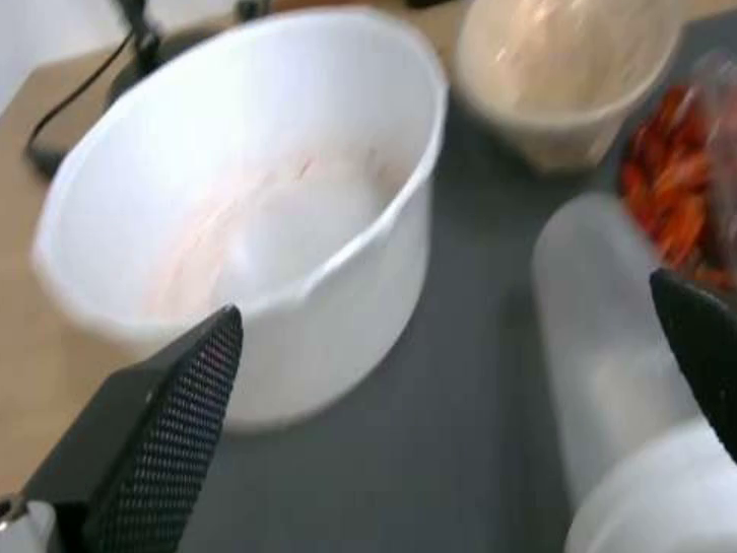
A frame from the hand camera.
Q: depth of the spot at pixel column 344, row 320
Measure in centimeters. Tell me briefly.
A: Its depth is about 24.7 cm.
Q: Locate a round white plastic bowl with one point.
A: column 249, row 194
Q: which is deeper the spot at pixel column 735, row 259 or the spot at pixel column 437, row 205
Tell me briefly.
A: The farther one is the spot at pixel column 437, row 205.
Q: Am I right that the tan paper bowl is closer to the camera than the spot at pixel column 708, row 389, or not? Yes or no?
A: no
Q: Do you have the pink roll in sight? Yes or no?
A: no
